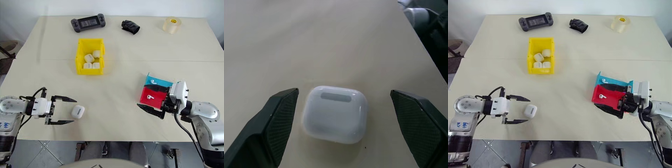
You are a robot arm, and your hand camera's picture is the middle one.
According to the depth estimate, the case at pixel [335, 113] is 11.6 cm from the camera.
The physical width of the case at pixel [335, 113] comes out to 5.7 cm.
